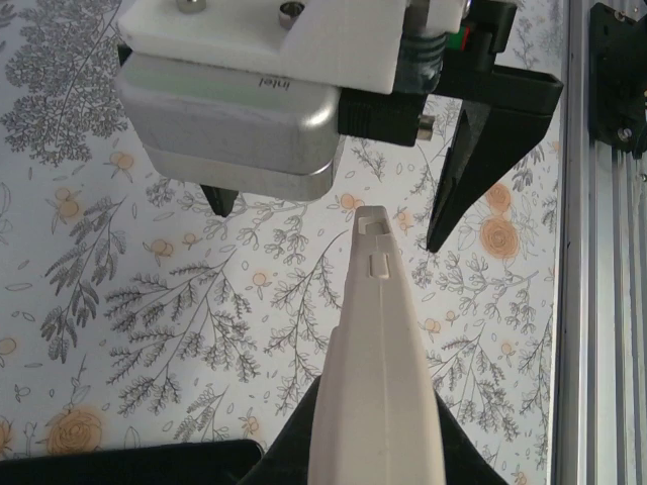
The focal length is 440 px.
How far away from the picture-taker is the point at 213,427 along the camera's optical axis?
278 mm

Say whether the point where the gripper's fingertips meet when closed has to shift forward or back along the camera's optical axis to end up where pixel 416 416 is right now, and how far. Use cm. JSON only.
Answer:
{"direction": "back", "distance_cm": 3.3}

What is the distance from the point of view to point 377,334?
0.244 ft

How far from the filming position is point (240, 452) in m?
0.27

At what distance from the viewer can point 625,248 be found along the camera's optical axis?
1.321 feet

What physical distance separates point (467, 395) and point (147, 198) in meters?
0.27

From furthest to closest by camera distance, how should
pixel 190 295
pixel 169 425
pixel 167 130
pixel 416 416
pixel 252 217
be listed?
pixel 252 217
pixel 190 295
pixel 169 425
pixel 167 130
pixel 416 416

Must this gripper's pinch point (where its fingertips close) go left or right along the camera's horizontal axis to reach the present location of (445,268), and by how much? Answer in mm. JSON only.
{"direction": "right", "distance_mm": 90}

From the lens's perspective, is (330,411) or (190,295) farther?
(190,295)

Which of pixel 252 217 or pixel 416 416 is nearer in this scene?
pixel 416 416

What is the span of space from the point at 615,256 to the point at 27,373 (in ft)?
1.56

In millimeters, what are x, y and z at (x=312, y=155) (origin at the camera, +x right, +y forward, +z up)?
(-2, 84, 17)

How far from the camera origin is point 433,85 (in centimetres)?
12.5

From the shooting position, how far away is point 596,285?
0.38 meters

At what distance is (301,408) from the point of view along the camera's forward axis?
0.07m

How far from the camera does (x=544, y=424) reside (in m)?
0.33

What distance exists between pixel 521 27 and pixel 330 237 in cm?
34.6

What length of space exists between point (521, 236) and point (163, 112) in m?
0.36

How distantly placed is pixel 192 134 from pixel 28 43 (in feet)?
1.07

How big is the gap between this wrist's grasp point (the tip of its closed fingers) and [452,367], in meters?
0.26

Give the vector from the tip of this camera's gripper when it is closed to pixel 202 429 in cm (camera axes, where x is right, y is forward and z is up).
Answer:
(-8.4, 18.2, -8.1)

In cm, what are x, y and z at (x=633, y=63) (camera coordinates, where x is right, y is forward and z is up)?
(32.8, 43.2, 19.1)

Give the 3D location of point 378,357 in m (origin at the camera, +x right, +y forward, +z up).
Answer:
(0.009, 0.070, -0.018)

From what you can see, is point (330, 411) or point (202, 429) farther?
point (202, 429)

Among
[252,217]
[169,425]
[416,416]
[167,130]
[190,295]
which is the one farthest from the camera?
[252,217]

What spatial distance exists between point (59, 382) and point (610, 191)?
491 mm

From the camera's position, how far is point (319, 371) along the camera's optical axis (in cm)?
30.3
